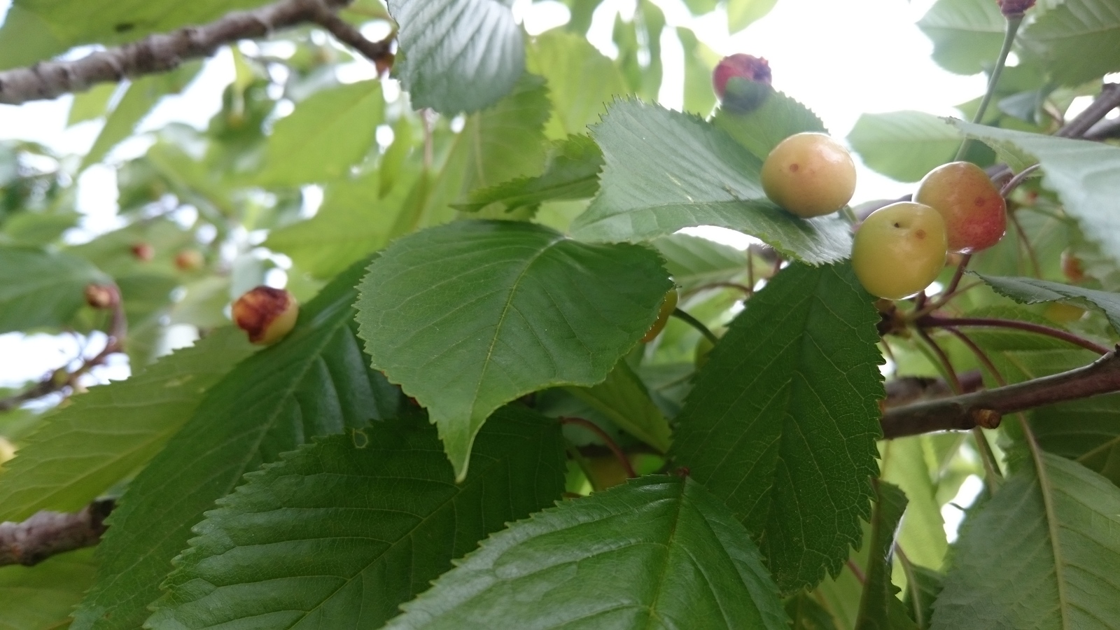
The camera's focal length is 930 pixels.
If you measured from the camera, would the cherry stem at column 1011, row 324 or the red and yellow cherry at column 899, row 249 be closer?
The nearer one is the red and yellow cherry.

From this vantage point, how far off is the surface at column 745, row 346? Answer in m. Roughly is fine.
It's about 0.20 meters away.

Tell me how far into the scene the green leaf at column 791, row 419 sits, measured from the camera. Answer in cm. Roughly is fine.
About 18 centimeters from the camera.

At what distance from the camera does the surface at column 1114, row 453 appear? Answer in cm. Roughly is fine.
Roughly 21 centimeters from the viewpoint.

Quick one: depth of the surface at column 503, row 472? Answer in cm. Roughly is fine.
19 centimeters from the camera.

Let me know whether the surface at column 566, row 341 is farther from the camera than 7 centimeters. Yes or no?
Yes.

